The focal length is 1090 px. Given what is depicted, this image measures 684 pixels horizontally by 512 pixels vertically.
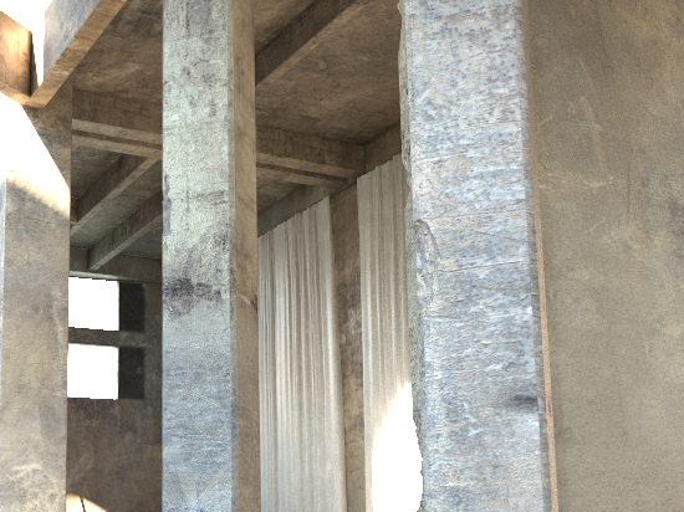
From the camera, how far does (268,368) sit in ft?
78.1

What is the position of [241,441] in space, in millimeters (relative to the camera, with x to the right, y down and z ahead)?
(-408, 757, 4401)

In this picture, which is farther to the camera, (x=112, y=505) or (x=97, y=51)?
(x=112, y=505)

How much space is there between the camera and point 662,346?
164 inches

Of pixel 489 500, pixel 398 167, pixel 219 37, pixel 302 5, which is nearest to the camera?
pixel 489 500

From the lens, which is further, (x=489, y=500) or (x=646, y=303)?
(x=646, y=303)

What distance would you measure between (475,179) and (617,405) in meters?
1.40

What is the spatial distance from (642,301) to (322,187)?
59.6 ft

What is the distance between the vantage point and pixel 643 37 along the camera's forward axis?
4.53 metres

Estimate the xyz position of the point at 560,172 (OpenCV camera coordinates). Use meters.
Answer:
(0.81, -0.31, 4.10)

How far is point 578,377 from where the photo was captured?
3.91 meters

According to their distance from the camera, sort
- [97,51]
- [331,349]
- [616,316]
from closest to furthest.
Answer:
1. [616,316]
2. [97,51]
3. [331,349]

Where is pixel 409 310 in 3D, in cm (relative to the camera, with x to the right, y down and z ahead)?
(27, 22, 435)

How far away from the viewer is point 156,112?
766 inches

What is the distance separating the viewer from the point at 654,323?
4173 mm

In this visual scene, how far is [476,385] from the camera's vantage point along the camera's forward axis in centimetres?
284

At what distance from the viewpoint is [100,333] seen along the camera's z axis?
1095 inches

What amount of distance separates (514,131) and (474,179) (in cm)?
17

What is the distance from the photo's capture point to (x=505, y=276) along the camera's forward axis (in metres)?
2.90

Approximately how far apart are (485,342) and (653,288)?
158cm

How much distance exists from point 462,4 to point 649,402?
175cm

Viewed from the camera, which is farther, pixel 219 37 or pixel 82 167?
pixel 82 167

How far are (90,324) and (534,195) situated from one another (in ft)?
176
